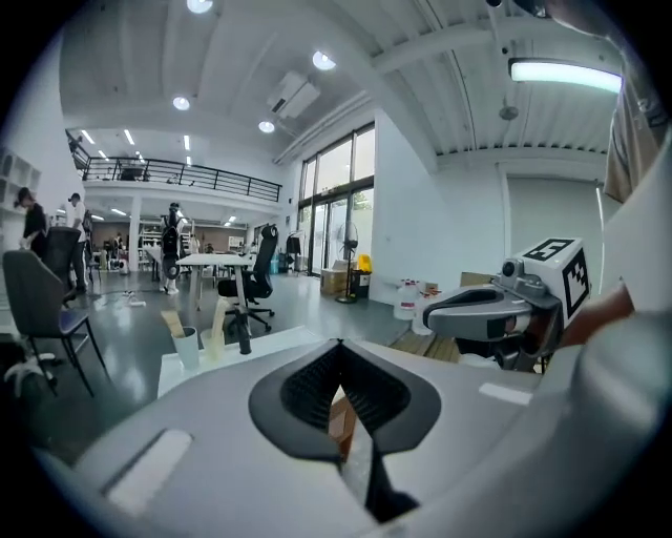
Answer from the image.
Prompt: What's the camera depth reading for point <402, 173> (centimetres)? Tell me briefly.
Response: The distance between the lens and point <402, 173> is 252 centimetres.

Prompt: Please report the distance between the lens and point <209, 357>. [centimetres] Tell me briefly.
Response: By my estimate, point <209, 357> is 39 centimetres from the camera.

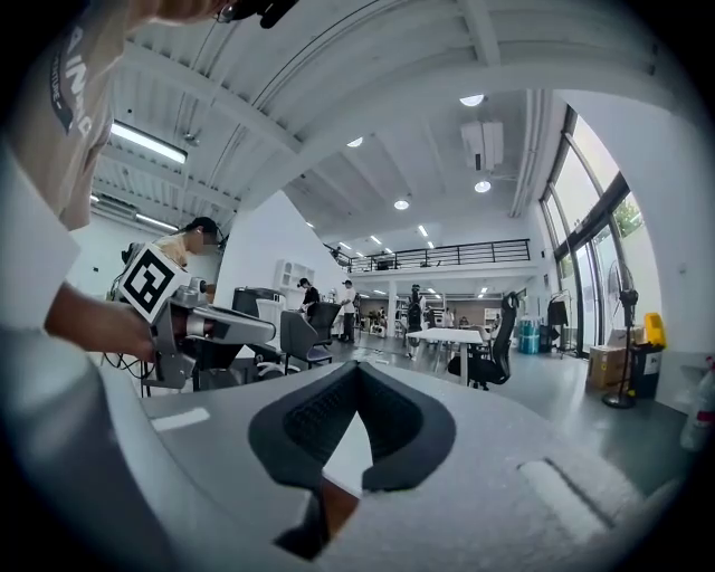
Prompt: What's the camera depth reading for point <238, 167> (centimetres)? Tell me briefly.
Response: The distance between the lens and point <238, 167> is 170 centimetres.

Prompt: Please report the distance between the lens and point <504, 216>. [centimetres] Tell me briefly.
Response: By my estimate, point <504, 216> is 454 centimetres from the camera.

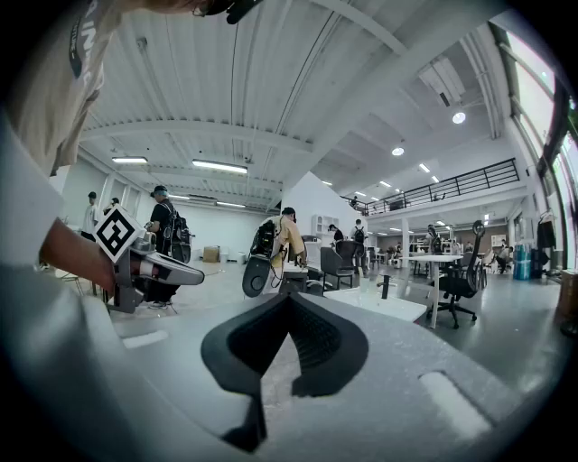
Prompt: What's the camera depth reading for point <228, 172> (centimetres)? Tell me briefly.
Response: The distance between the lens and point <228, 172> is 327 centimetres.

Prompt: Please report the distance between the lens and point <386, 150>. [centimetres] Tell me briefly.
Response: By my estimate, point <386, 150> is 493 centimetres from the camera.

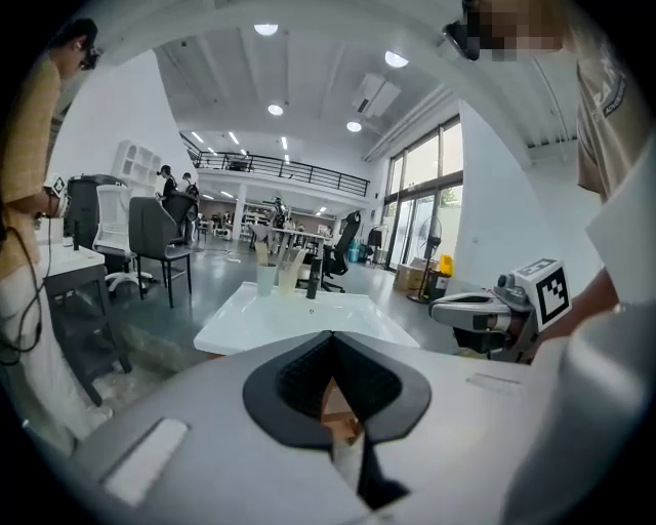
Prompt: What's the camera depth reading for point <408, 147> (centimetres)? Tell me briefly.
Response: The distance between the lens and point <408, 147> is 411 centimetres.

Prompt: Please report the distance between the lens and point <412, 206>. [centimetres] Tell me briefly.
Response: By my estimate, point <412, 206> is 390 centimetres from the camera.

